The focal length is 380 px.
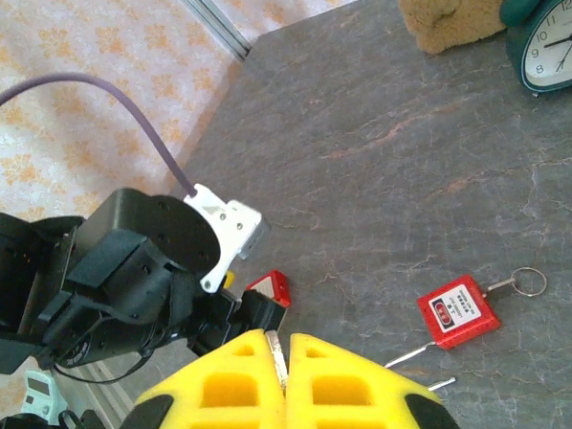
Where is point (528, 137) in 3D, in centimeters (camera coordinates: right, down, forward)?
(21.1, -6.7, 32.1)

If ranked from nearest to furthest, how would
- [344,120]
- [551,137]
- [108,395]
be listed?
[551,137] → [344,120] → [108,395]

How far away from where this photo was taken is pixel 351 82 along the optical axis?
0.522m

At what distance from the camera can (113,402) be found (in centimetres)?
52.1

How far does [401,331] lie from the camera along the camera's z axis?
0.312m

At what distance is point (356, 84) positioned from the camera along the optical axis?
0.512 m

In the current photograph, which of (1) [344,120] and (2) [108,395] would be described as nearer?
(1) [344,120]

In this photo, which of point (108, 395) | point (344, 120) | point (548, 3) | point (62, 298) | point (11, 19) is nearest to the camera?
point (62, 298)

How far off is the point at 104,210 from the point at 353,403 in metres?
0.176

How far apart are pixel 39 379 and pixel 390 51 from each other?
72.3 centimetres

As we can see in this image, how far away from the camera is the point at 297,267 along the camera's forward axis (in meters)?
0.420

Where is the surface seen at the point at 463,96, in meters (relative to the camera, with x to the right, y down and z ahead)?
(0.185, -0.123, 0.386)

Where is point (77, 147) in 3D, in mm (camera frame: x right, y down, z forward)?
(-382, -122, 679)

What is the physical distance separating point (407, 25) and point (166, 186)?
57.5cm

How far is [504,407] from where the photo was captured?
0.803 feet

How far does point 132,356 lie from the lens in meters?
0.543

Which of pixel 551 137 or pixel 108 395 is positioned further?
pixel 108 395

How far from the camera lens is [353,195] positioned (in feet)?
1.372

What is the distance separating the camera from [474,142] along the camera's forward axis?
35.3cm

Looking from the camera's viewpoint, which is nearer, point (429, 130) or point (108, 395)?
point (429, 130)

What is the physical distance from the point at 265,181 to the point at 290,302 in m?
0.201

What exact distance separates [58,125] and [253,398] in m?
0.730

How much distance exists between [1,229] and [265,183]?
352mm
